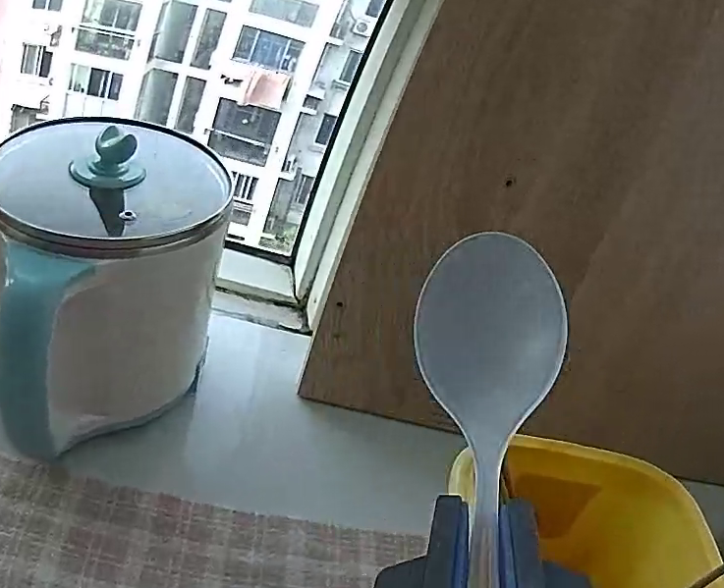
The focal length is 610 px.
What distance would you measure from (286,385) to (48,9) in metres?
0.386

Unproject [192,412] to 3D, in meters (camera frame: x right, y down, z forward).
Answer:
(-0.124, 0.081, 0.417)

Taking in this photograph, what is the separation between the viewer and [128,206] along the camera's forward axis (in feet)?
1.061

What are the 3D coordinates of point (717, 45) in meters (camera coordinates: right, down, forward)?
(0.240, -0.186, 0.350)

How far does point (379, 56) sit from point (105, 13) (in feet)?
0.779

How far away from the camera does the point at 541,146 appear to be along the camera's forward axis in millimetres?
386

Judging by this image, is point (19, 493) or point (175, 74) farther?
point (175, 74)

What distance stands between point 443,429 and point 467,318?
36.0cm

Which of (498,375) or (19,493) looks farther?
(19,493)

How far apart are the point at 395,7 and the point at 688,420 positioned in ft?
1.451

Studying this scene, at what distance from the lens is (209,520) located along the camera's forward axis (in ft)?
1.132

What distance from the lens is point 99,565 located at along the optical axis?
0.295 meters

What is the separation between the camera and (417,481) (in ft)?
1.411

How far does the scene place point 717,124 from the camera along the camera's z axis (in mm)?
376

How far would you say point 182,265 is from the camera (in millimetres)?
333

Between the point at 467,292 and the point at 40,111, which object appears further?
the point at 40,111

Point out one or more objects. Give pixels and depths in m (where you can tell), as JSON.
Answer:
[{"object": "clear spoon", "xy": [489, 352]}, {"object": "yellow plastic bin", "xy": [635, 529], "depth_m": 0.300}]

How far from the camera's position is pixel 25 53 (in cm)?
44.8
